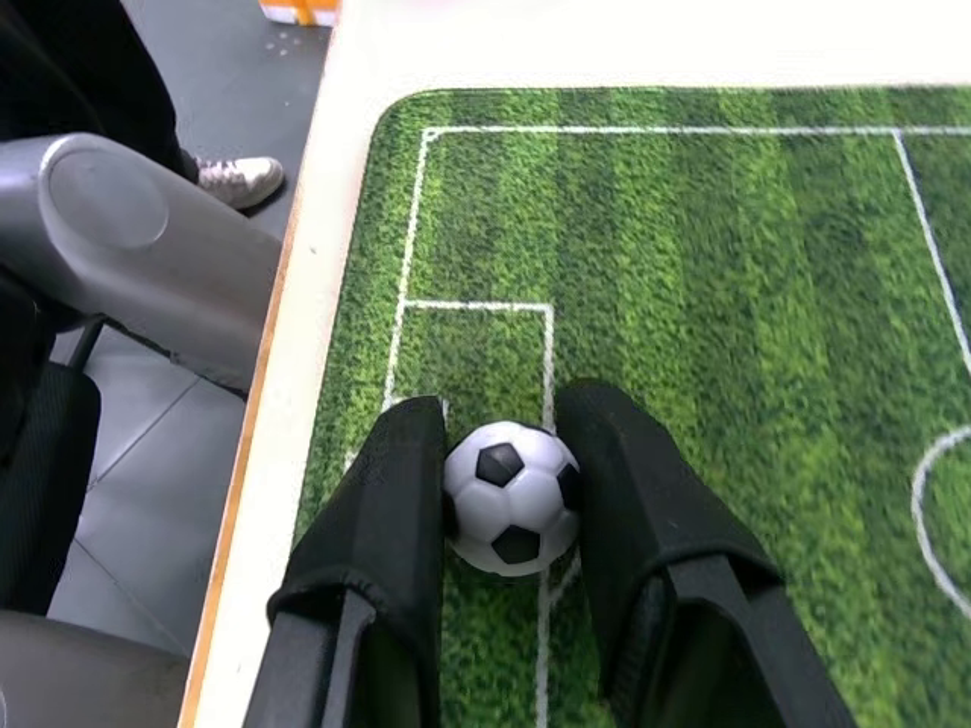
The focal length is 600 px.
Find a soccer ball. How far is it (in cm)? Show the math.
Position in the image: (515, 498)
Opposite edges: (511, 422), (511, 577)
Size in pixels = 577 - 422 = 155 px
True size ≈ 2.1 cm
Depth = focal length × true size / size in pixels = 600 × 2.1 / 155 = 8.1 cm
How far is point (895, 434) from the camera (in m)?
0.10
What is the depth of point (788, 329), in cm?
10.5
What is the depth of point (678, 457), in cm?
7.1
